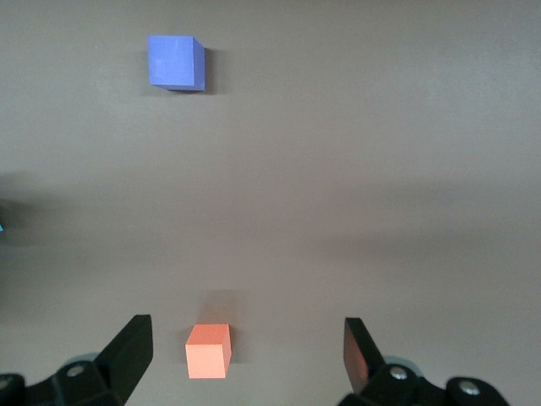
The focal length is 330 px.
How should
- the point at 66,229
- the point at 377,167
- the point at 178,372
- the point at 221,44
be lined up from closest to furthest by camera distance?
the point at 221,44, the point at 377,167, the point at 66,229, the point at 178,372

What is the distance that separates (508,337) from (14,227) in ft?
2.84

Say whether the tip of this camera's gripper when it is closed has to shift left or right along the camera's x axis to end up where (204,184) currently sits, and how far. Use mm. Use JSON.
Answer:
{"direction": "left", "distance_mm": 98}

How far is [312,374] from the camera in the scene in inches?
23.33

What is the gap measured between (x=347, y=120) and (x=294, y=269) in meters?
0.25

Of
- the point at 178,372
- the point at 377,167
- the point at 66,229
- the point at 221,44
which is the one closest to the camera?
the point at 221,44

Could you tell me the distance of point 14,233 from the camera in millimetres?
548

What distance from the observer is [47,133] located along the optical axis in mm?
509

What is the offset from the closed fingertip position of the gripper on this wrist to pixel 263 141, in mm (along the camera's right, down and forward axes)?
(-4, -156, 339)

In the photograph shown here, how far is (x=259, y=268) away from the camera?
0.55 meters

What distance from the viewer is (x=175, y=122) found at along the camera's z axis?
1.640 feet

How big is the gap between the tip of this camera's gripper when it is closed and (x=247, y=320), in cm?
43.4

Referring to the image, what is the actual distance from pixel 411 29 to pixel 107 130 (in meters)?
0.47

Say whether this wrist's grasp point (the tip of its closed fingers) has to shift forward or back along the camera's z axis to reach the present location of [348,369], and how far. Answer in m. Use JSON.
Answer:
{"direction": "back", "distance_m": 0.024}

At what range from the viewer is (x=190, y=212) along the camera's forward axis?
0.53 meters

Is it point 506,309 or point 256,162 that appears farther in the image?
point 506,309

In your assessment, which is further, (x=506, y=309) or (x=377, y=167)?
(x=506, y=309)

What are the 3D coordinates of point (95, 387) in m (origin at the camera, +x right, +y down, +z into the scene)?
(-0.055, 0.056, 0.100)

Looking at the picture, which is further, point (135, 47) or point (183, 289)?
point (183, 289)

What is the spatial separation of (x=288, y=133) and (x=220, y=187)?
0.14 m

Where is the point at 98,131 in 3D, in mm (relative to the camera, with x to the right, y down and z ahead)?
(-272, -113, 506)

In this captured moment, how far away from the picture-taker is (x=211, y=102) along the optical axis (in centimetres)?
49.2

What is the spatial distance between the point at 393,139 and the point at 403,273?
22.1 centimetres

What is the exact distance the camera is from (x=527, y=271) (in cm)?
53.6

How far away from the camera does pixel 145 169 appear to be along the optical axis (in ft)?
1.70

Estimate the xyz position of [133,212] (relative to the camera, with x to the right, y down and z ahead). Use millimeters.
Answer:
(-227, 14, 534)

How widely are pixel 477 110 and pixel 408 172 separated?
13.3cm
